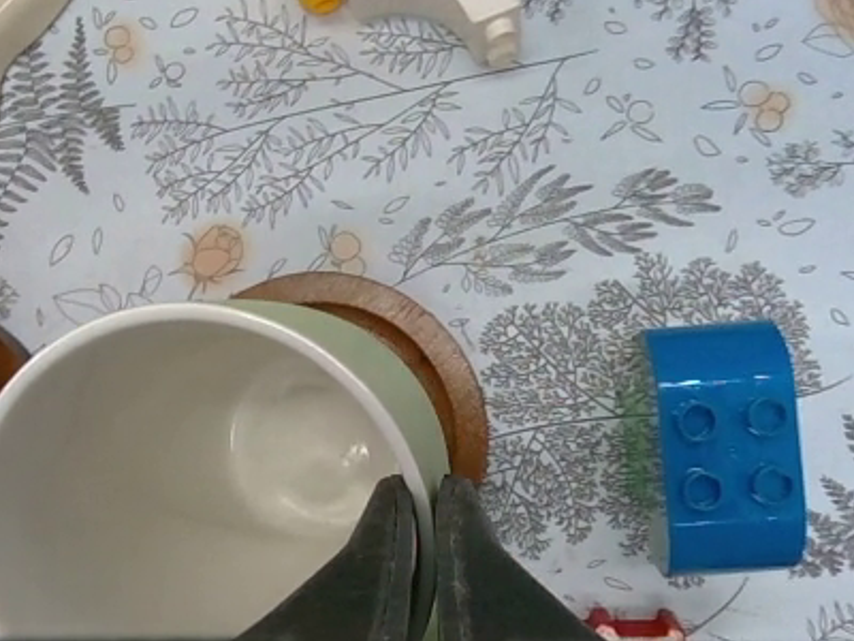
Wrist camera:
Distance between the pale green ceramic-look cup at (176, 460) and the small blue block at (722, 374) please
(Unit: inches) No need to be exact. 5
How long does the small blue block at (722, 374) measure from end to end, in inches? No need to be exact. 2
